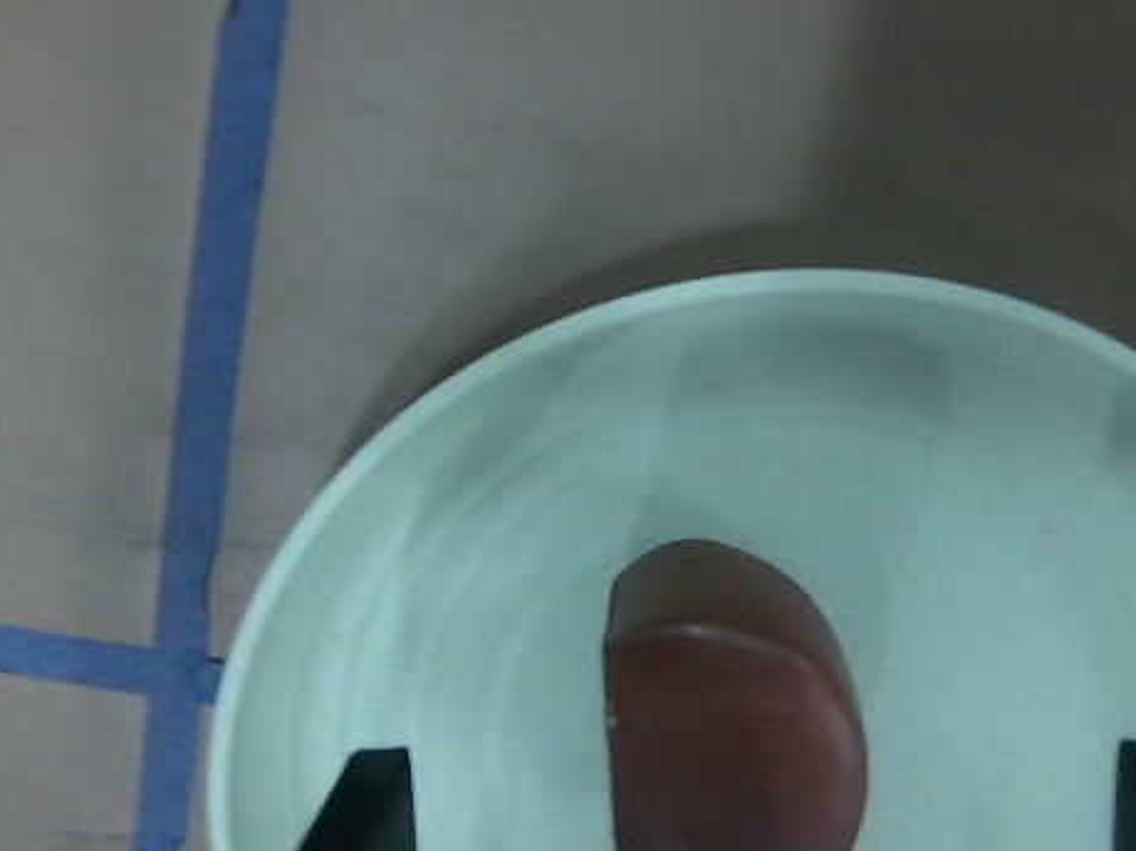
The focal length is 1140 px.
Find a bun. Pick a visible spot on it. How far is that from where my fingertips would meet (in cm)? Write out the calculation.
Where the fingertips would meet: pixel (756, 771), depth ≈ 16.0 cm
Bun: pixel (733, 740), depth ≈ 17.6 cm
Forward = object depth − fingertip depth = 17.6 − 16.0 = 1.6 cm
Right of the fingertips ≈ -0.2 cm
Down from the fingertips ≈ 0.1 cm
Total distance = √(forward² + right² + down²) = √(1.6² + (-0.2)² + 0.1²) = 1.6 cm
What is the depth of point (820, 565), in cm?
20.8
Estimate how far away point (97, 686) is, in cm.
21.5
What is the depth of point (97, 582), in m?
0.209
